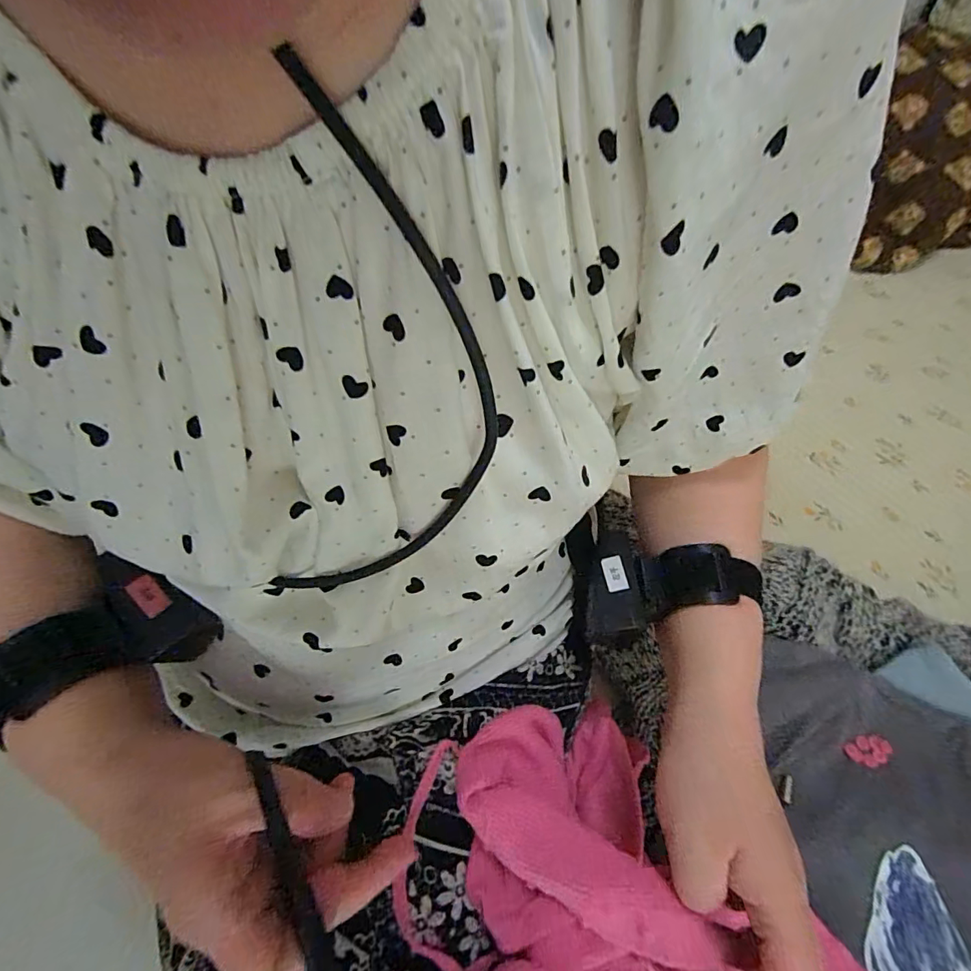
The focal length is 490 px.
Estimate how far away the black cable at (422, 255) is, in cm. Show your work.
Edges: (291, 44), (288, 589)
True span ~ 20.5 cm
Span in pixels = sqrt((291 - 288)**2 + (589 - 44)**2) = 545 px
Distance = focal length * true span / span in pixels = 490 * 20.5 / 545 = 18.4 cm
